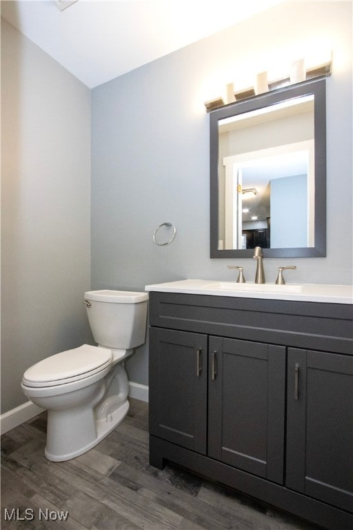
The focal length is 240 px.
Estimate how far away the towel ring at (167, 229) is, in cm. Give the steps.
Endpoints: (164, 222), (164, 246)
True span ≈ 17.5 cm
Span in the image = 246 − 222 = 24 px
Distance from the camera = focal length × true span / span in the image = 240 × 17.5 / 24 = 175.0 cm
